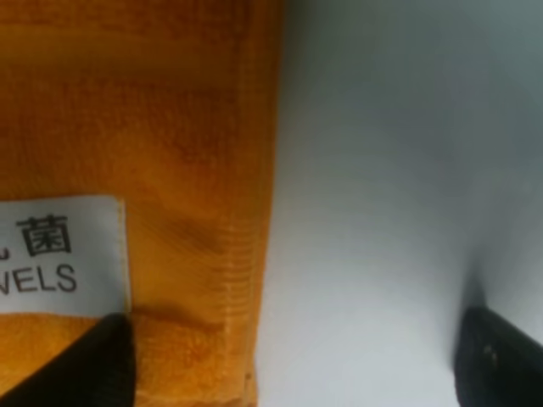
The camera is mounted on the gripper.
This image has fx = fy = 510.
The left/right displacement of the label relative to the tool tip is 5 cm left.
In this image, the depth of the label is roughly 11 cm.
